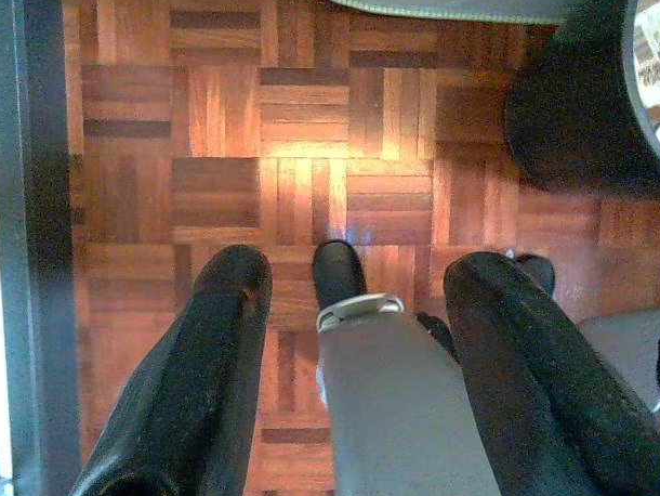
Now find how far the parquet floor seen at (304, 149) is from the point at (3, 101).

371 millimeters

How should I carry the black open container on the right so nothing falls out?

Keep it upright.

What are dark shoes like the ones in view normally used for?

They are worn to cover and protect the feet.

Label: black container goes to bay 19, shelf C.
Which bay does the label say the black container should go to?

Bay 19

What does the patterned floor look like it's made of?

It seems to be made of wood.

